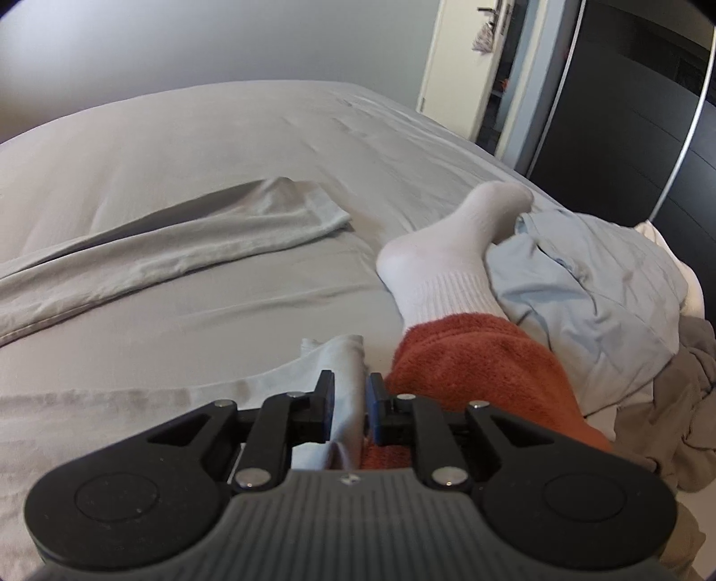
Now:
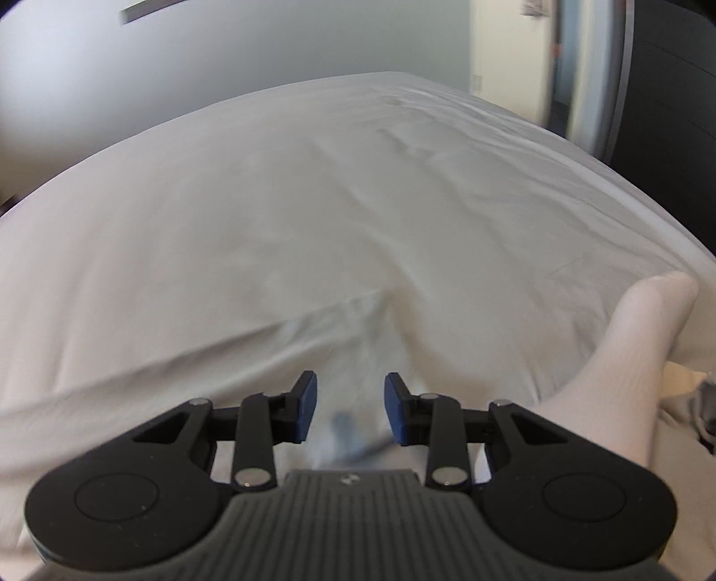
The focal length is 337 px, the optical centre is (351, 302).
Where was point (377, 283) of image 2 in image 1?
[323, 183]
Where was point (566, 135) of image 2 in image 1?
[493, 152]
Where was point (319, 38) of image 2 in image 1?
[291, 45]
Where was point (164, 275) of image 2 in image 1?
[184, 171]
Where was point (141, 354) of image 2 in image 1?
[170, 203]
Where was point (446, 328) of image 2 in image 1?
[361, 204]
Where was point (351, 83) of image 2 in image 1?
[314, 86]
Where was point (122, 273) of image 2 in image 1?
[147, 169]
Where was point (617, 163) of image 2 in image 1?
[535, 183]
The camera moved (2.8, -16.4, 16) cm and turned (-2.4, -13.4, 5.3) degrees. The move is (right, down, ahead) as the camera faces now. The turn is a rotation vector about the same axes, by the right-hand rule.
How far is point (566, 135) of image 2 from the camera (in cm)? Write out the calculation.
In image 1: (493, 152)
Lens distortion: too large to triangulate
Estimated depth: about 120.2 cm
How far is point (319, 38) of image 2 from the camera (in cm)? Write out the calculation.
In image 1: (291, 45)
Lens distortion: too large to triangulate
Estimated depth: about 126.1 cm
